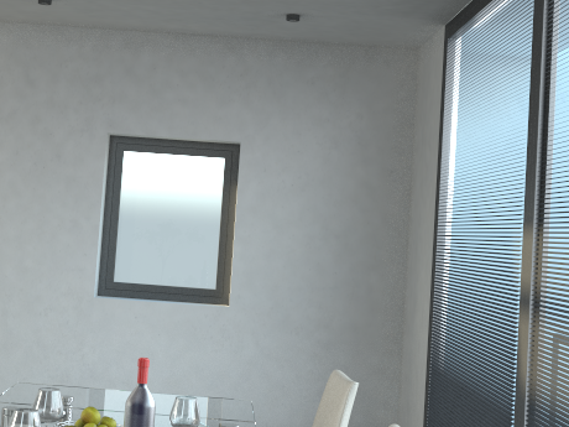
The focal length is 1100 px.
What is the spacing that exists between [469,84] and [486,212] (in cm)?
88

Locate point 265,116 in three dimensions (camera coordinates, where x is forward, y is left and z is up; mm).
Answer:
(7337, 129, 647)

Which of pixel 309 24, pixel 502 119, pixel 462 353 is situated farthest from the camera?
pixel 309 24

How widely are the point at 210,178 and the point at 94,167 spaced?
0.81m

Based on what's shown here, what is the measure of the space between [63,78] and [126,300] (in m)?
1.54

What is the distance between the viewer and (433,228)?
6493 millimetres

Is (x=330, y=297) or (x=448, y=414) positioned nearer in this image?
(x=448, y=414)

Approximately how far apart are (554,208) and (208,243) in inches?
146

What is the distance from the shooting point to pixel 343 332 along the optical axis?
7344 mm

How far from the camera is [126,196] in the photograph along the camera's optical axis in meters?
7.49

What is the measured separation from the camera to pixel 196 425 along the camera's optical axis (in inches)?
136

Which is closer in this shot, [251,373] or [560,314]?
[560,314]

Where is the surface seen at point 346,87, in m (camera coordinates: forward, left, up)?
(7.37, -0.42, 0.85)

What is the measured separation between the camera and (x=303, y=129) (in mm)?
7352

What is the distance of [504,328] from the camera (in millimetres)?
4785

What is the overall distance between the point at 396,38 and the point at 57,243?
2.59 meters

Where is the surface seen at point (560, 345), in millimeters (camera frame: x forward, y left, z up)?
(4037, -979, -467)

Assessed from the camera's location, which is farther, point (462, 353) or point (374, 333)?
point (374, 333)

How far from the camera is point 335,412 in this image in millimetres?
3472

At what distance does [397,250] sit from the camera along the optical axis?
24.2ft

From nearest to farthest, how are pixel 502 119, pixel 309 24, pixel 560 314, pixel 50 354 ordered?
pixel 560 314, pixel 502 119, pixel 309 24, pixel 50 354

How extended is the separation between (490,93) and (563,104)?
1.13 m

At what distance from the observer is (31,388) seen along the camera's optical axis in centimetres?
426
